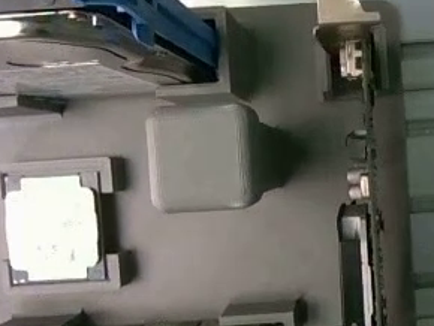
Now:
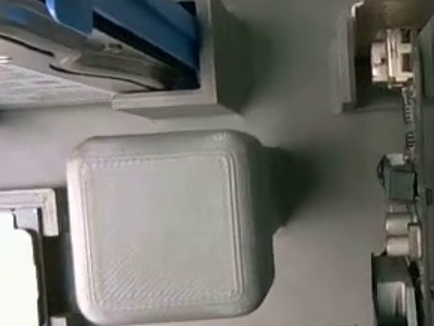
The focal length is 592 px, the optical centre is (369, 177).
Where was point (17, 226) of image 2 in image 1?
[82, 185]
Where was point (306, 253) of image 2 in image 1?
[297, 205]
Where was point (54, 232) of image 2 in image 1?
[109, 190]
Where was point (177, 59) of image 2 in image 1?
[202, 60]
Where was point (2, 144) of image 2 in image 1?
[70, 124]
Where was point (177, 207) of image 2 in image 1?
[207, 143]
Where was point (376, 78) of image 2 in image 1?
[342, 74]
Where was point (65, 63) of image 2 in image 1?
[131, 64]
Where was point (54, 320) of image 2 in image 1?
[109, 256]
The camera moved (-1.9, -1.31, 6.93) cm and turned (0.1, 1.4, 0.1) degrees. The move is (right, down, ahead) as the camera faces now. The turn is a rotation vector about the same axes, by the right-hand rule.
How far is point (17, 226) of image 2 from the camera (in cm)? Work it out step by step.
Match in image 1: (82, 185)
Lens distortion: too large to triangulate
Depth ≈ 21.1 cm
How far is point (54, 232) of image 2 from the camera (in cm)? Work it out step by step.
Match in image 1: (109, 190)
Lens distortion: small
With the camera's turn undone = (109, 190) rotated by (-0.1, -1.4, -0.1) degrees = (92, 192)
Disparity in y = 192 - 232 = -40 px
Pixels from centre = 192 - 177 = 15 px
Depth = (focal length · move down - pixels from centre · move ahead) / disparity = (592 · (-1.31) - 15 · 6.93) / (-40) = (-775.52 - 103.95) / (-40) = -879.47 / (-40) = 22.0 cm
